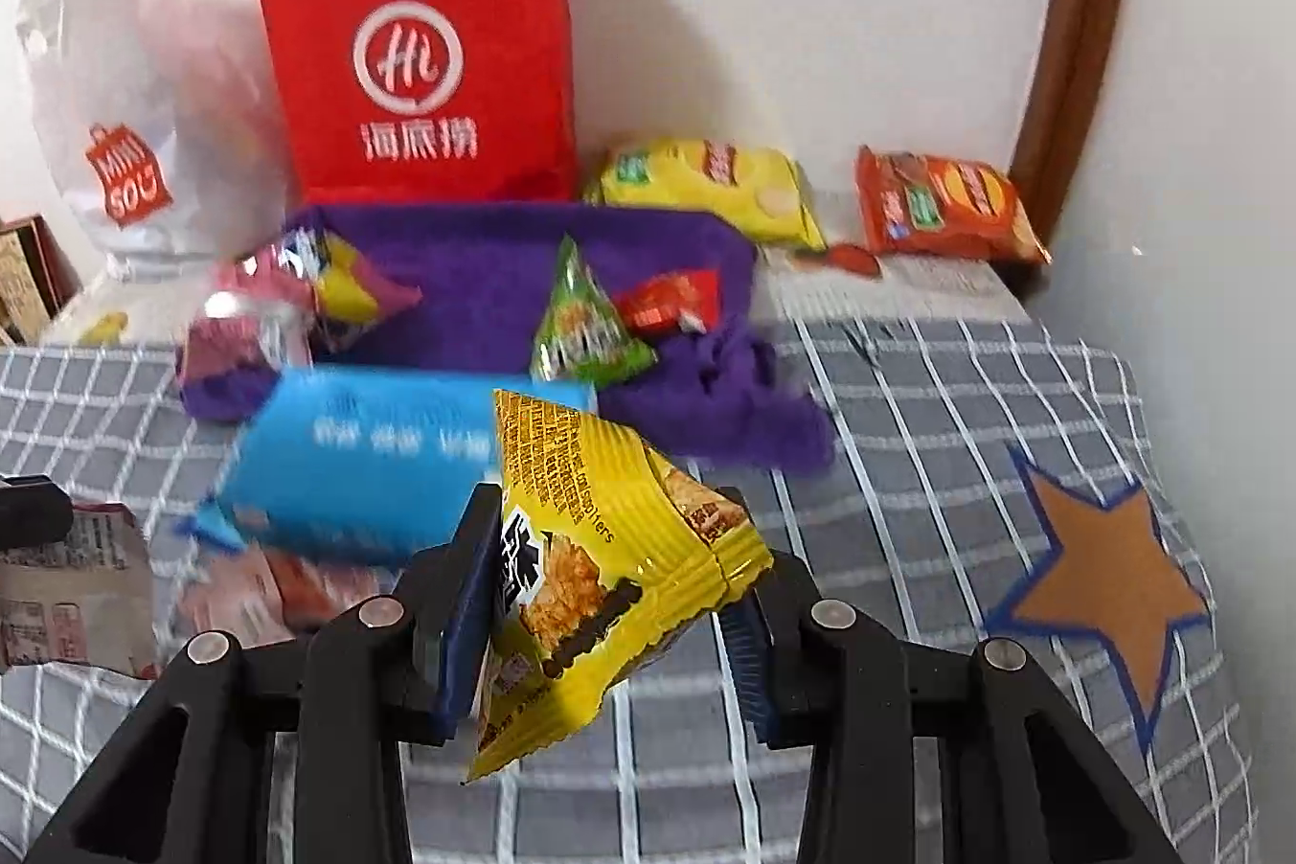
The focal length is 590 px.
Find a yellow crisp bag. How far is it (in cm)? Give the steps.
Pixel: (752, 190)
Endpoints: (612, 157), (807, 206)
Size in pixels = sqrt((807 - 612)**2 + (206 - 157)**2) = 201 px
Actual size ~ 16.4 cm
Depth = focal length * actual size / size in pixels = 590 * 16.4 / 201 = 48.1 cm
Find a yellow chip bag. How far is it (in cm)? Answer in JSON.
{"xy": [620, 548], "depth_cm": 8.0}
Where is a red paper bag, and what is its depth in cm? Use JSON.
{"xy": [417, 25], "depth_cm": 34.8}
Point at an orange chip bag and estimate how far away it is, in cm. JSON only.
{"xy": [943, 207], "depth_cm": 45.4}
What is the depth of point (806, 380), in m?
0.33
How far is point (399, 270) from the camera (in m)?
0.42
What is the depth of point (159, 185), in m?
0.37
